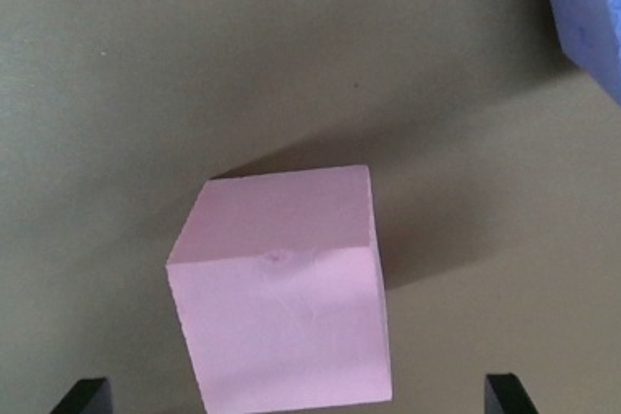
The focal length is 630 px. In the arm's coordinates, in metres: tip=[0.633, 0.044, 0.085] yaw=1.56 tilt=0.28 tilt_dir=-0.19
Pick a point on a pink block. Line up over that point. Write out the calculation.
Pink block: pixel (275, 272)
Where the gripper would land: (309, 317)
Gap right in the picture ~ -0.009 m
Gap up in the picture ~ 0.016 m
Picture right, in the arm's axes = (cos(yaw), sin(yaw)) = (cos(1.56), sin(1.56)) = (0.011, 1.000)
Picture up, in the arm's axes = (-sin(yaw), cos(yaw)) = (-1.000, 0.011)
Move = gap right * picture right + gap up * picture up = -0.009 * (0.011, 1.000) + 0.016 * (-1.000, 0.011) = (-0.016, -0.009) m
Target = tip + move = (0.633, 0.044) + (-0.016, -0.009) = (0.617, 0.035) m
Distance to move = sqrt((-0.016)**2 + (-0.009)**2) = 0.018 m
Lined up already (within 0.02 m)? 0.018 < 0.02, so yes
